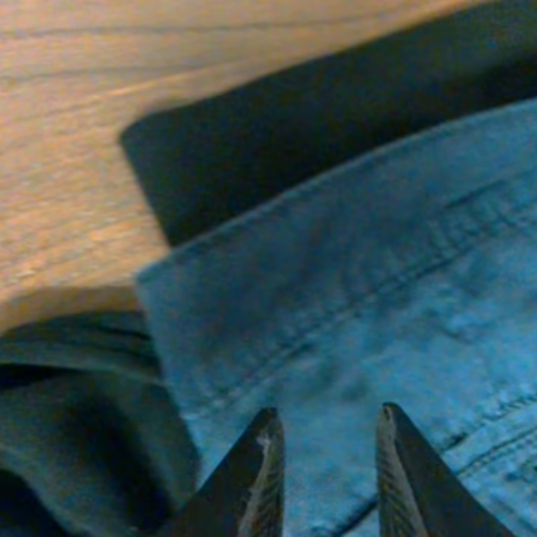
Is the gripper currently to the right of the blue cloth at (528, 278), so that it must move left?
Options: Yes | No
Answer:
No
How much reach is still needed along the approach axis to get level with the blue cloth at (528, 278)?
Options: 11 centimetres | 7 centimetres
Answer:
7 centimetres
